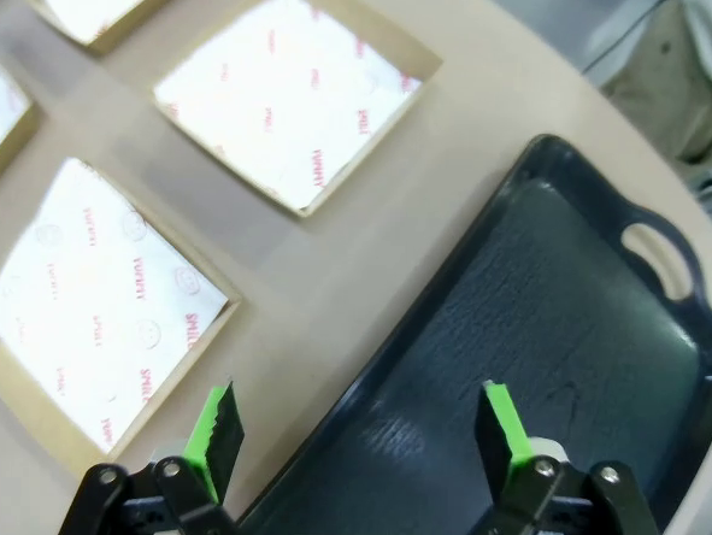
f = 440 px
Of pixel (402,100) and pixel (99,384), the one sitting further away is pixel (402,100).
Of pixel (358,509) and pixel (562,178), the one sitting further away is pixel (562,178).
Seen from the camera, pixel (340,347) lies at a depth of 10.0 inches.
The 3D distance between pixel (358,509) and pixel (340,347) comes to 3.9 inches.
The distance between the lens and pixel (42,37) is 10.0 inches.
